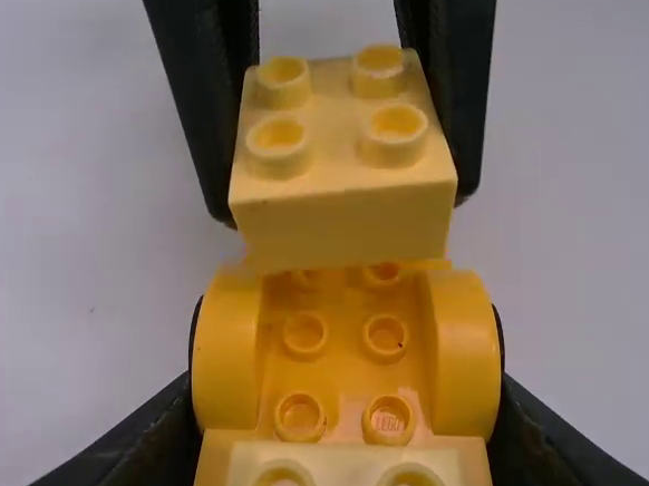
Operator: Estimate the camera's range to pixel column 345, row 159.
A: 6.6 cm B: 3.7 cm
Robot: A: 6.6 cm
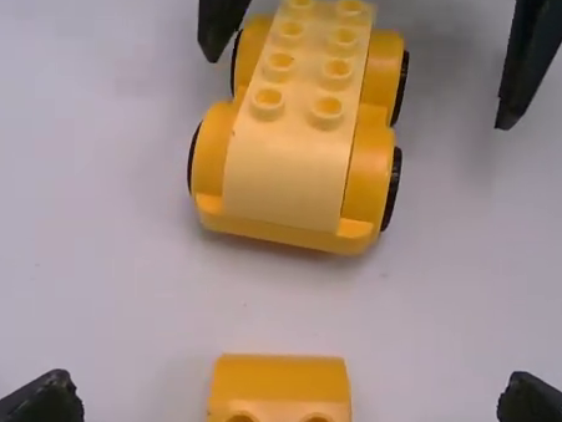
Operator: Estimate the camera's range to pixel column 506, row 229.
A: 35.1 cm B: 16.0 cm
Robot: B: 16.0 cm
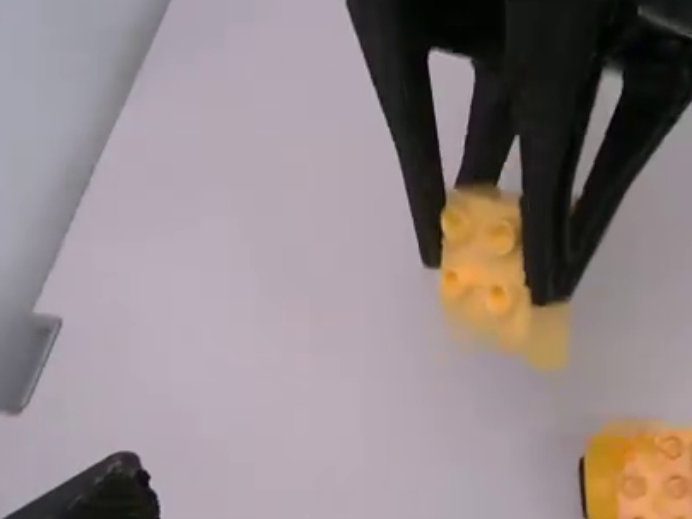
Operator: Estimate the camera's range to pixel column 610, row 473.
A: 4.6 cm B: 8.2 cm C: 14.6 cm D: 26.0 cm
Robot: D: 26.0 cm
